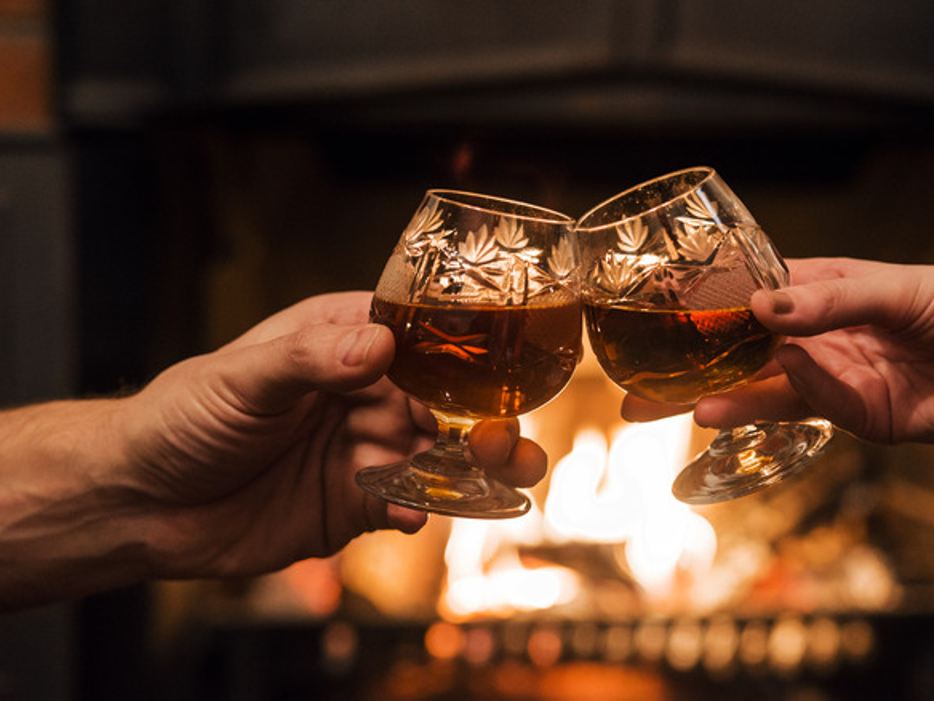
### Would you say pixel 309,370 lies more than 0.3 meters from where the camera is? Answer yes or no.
Yes.

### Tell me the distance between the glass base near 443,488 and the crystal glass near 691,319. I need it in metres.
0.108

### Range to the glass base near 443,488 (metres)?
0.528

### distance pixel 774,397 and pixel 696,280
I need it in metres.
0.075

